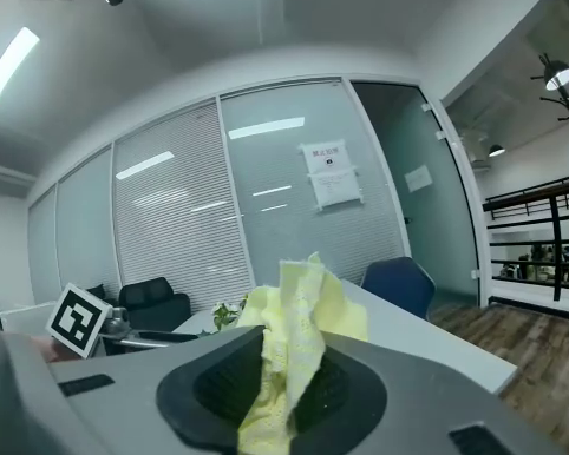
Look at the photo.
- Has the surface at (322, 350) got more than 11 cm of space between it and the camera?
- no
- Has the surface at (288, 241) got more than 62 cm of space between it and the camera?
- yes
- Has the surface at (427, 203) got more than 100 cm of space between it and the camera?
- yes
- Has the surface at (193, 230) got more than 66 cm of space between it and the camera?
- yes
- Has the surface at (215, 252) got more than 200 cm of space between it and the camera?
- no
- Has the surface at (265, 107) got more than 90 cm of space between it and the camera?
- yes
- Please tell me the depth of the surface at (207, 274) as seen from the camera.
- 110.9 cm, roughly.
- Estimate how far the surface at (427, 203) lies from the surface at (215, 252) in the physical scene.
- Just about 214.4 cm.
